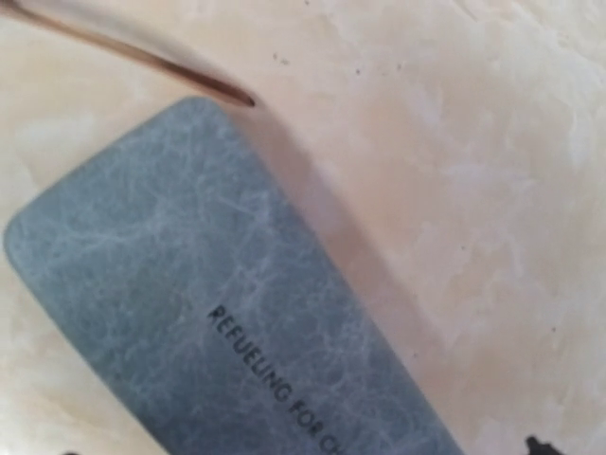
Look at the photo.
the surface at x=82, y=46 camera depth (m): 0.139
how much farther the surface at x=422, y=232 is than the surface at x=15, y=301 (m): 0.050
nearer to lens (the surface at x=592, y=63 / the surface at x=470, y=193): surface at x=470, y=193
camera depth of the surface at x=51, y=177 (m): 0.135
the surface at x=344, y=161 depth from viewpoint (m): 0.169
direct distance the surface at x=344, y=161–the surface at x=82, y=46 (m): 0.095
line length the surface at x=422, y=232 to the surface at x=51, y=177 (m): 0.131
